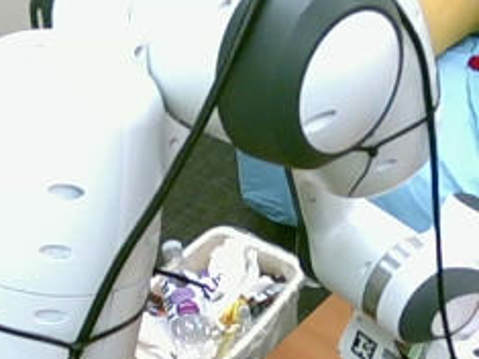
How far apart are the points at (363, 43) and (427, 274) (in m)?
0.375
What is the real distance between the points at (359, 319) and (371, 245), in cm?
18.7
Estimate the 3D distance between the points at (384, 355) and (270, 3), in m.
0.598
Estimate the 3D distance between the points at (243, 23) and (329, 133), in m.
0.068
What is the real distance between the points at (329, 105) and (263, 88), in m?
0.033
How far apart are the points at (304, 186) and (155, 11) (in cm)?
31.4
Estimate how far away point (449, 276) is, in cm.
74.4
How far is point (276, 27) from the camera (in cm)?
37.0
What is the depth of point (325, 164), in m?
0.578
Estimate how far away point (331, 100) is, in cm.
38.9
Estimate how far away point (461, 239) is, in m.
0.772
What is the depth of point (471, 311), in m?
0.794
